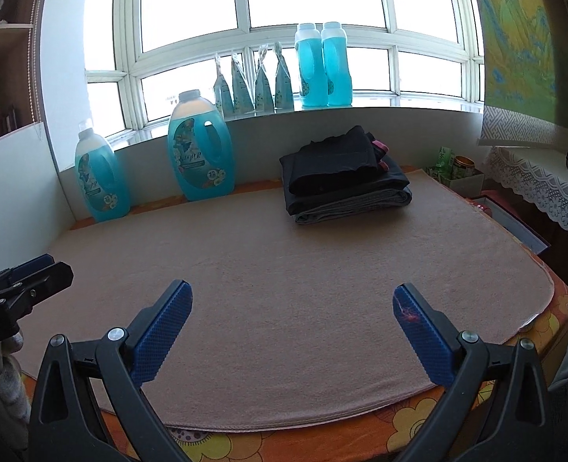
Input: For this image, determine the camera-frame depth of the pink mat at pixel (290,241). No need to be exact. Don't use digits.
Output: four hundred three millimetres
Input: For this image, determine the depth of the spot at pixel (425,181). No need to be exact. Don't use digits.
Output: five hundred fifty-five millimetres
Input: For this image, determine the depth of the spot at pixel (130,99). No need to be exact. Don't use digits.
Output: one thousand forty millimetres
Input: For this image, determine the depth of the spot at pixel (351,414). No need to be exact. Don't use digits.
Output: one hundred sixty-three millimetres
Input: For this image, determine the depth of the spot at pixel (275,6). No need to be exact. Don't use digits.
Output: nine hundred seventeen millimetres
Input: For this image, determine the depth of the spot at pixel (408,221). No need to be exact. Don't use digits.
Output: four hundred eleven millimetres
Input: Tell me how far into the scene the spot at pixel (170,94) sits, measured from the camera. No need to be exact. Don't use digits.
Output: one thousand one hundred thirty-nine millimetres
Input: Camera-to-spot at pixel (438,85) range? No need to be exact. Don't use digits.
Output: one thousand two hundred twenty-five millimetres
